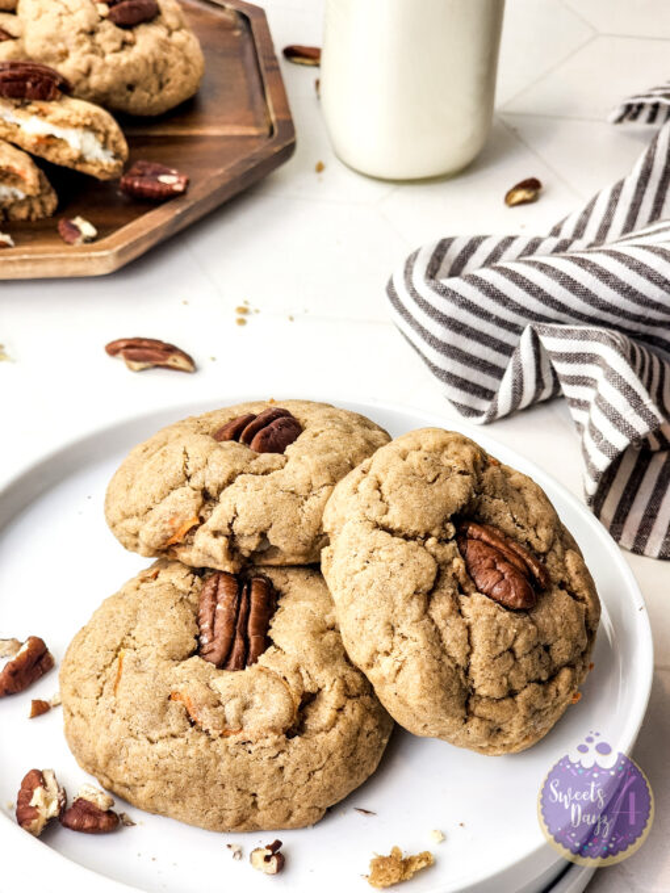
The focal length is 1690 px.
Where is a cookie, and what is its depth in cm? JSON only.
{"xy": [218, 711], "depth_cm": 43.4}
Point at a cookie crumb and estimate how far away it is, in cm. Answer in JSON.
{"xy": [397, 867], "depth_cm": 42.2}
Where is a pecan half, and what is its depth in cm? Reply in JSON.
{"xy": [234, 620], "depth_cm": 44.7}
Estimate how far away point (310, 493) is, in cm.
46.4
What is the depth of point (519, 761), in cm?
45.1
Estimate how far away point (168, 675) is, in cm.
44.0
